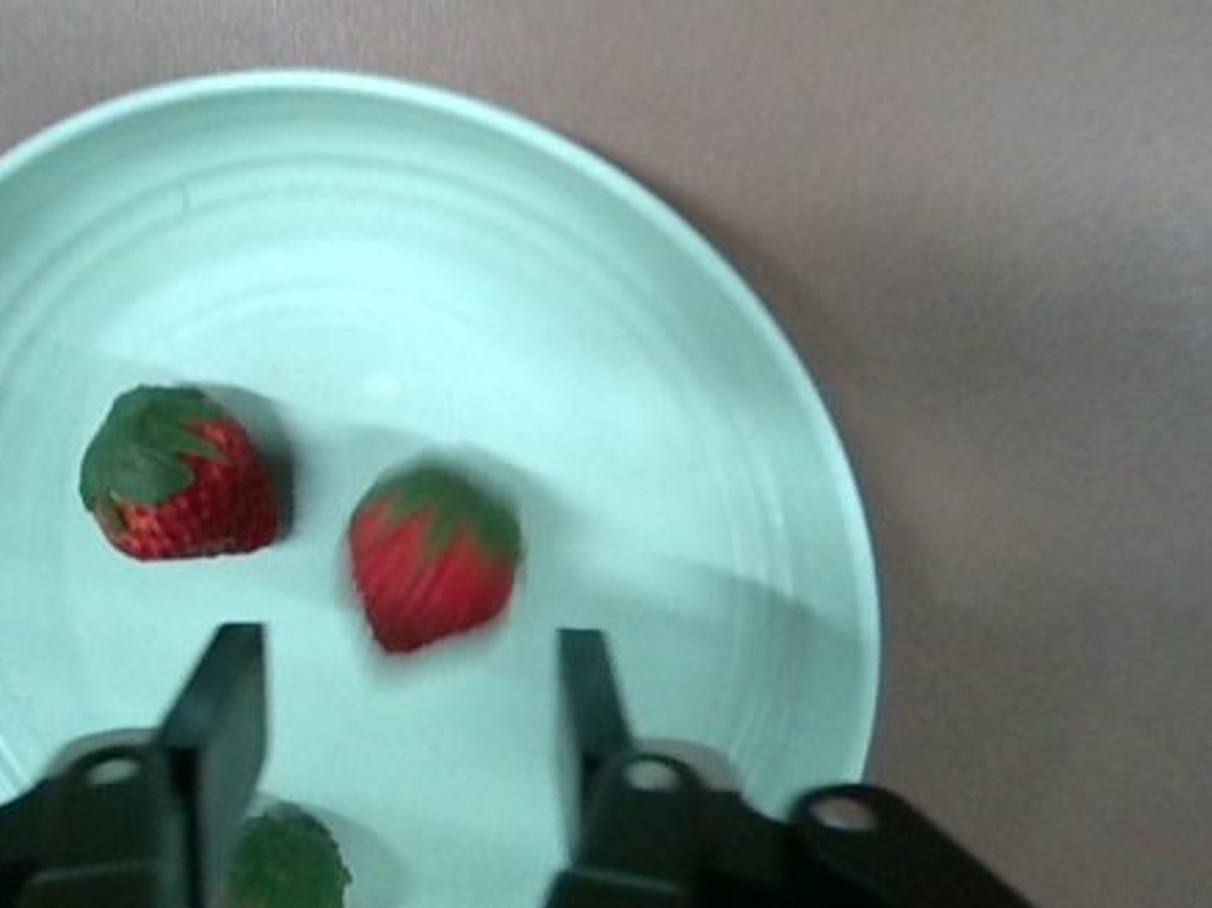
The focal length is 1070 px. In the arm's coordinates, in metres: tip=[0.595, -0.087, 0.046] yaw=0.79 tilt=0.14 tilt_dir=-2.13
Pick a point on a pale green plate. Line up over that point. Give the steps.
Pale green plate: at (412, 271)
Going straight down, the gripper lands at: (438, 650)
Offset right in the image ≈ -0.005 m
Offset up in the image ≈ 0.066 m
Image right, in the arm's axes = (cos(yaw), sin(yaw)) = (cos(0.79), sin(0.79)) = (0.704, 0.710)
Image up, in the arm's axes = (-sin(yaw), cos(yaw)) = (-0.710, 0.704)
Move = offset right × image right + offset up × image up = -0.005 × (0.704, 0.710) + 0.066 × (-0.710, 0.704) = (-0.050, 0.043) m
New position = tip + move = (0.595, -0.087) + (-0.050, 0.043) = (0.545, -0.044) m
Distance to move = √((-0.050)² + 0.043²) = 0.066 m
Already lined up (within 0.02 m)? 0.066 ≥ 0.02, so no
